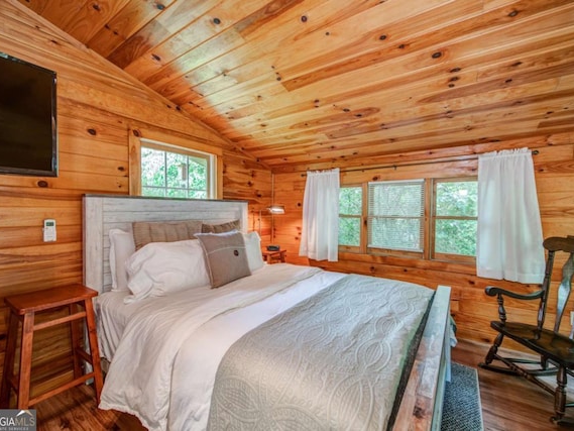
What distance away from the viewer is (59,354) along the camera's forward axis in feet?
6.31

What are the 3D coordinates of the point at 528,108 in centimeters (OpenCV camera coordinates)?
(185, -82, 193)

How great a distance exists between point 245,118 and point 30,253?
2.01 m

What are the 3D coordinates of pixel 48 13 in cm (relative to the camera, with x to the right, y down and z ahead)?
(-155, -131, 174)

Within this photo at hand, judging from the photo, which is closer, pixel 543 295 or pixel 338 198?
pixel 543 295

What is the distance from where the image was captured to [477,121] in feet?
7.08

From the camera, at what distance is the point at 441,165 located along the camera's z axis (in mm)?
2681

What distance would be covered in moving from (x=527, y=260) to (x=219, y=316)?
2.64 metres

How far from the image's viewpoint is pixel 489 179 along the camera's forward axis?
240cm

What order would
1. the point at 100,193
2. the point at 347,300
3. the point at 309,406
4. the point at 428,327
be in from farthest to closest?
the point at 100,193
the point at 347,300
the point at 428,327
the point at 309,406

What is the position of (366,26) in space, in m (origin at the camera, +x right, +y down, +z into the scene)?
(0.48, -1.12, 1.53)

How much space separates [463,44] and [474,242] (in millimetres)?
1886

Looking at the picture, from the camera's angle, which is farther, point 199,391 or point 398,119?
point 398,119

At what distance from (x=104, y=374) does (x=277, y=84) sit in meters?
2.51

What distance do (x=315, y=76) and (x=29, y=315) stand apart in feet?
7.68

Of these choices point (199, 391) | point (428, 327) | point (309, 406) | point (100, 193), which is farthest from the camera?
point (100, 193)

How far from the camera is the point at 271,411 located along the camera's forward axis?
0.90m

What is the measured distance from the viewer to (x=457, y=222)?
2.69 metres

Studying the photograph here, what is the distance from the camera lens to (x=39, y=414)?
166 centimetres

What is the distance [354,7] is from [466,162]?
1907mm

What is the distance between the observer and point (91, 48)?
2.00 meters

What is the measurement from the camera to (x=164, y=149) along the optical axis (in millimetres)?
2616

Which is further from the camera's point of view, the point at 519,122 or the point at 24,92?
the point at 519,122
